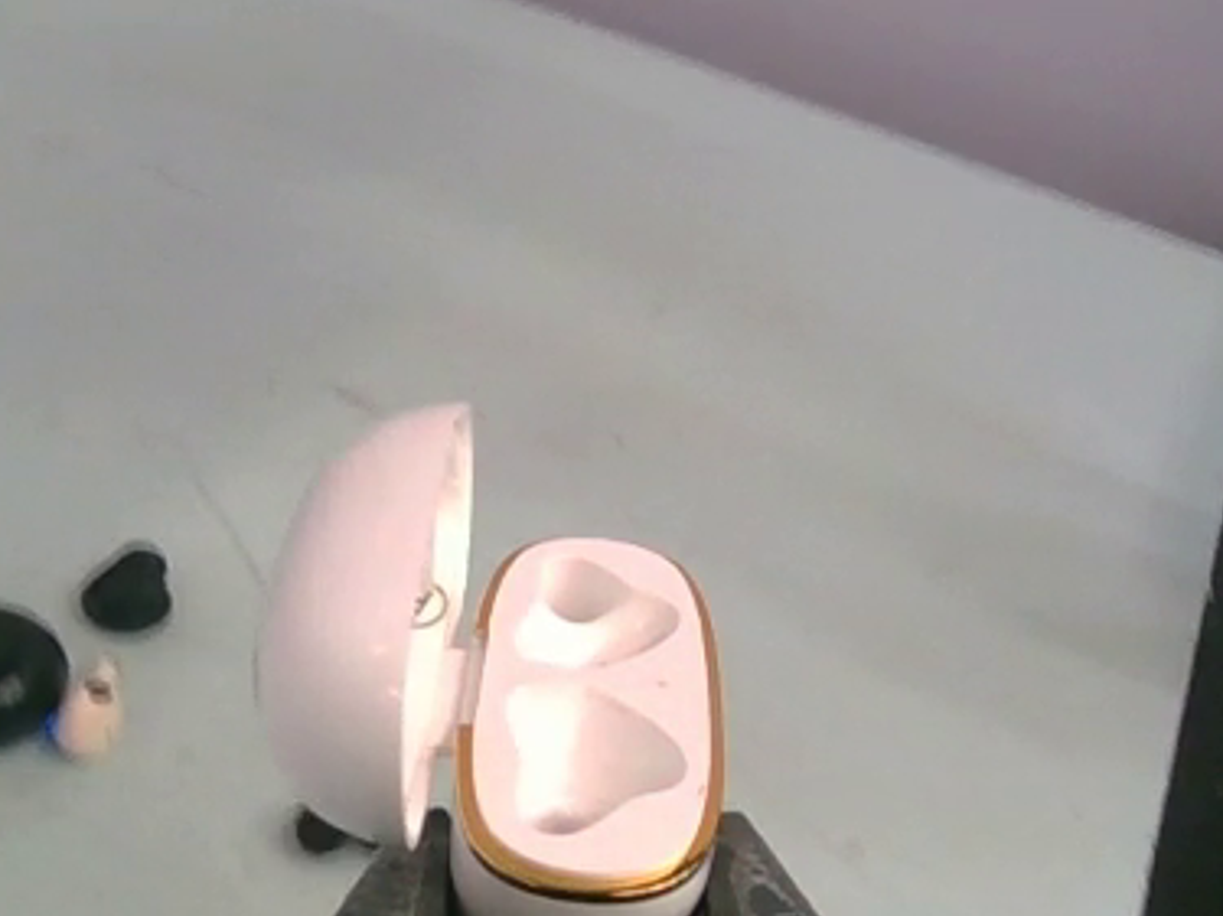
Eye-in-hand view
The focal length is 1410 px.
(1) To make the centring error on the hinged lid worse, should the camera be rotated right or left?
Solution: Right
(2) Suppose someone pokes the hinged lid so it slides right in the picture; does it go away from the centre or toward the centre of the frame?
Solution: Toward the centre
